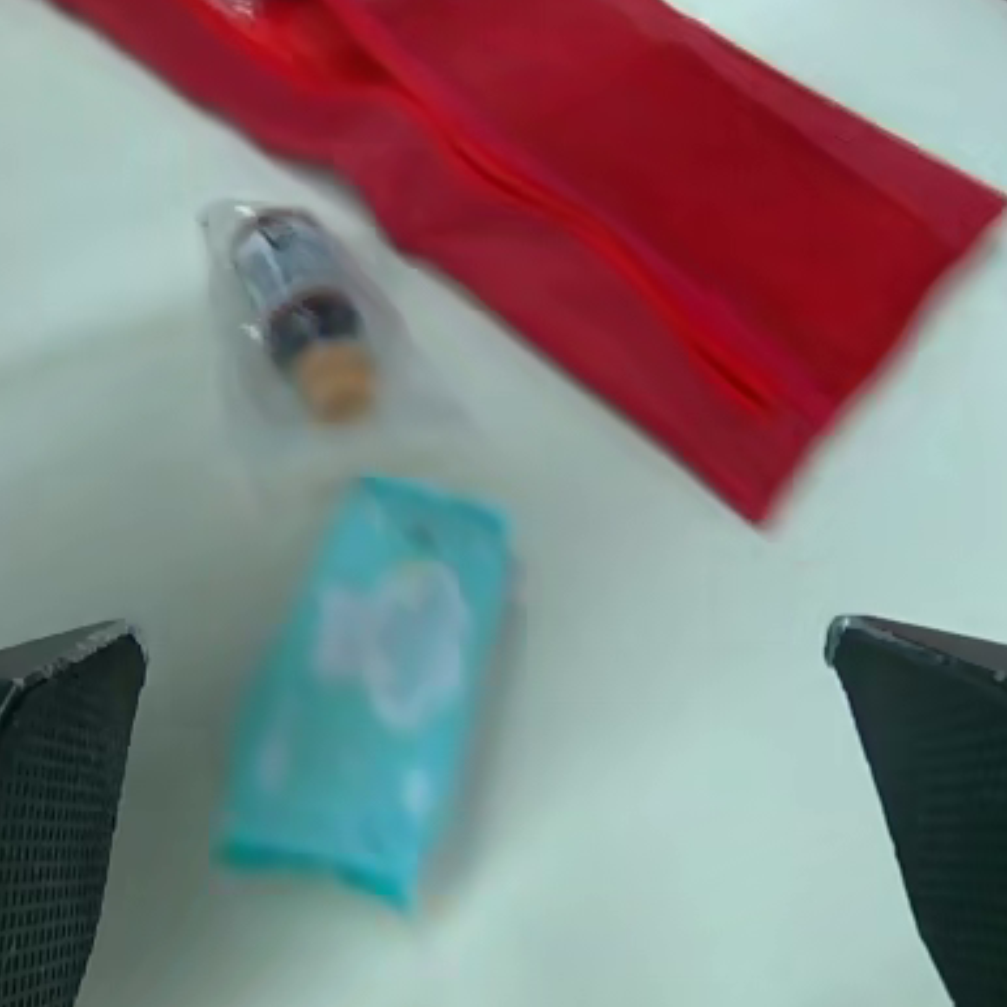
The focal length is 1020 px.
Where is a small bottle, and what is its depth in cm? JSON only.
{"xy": [285, 262], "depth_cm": 28.6}
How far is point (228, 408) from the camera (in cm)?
27.9
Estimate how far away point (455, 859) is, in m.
0.23
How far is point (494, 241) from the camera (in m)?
0.31
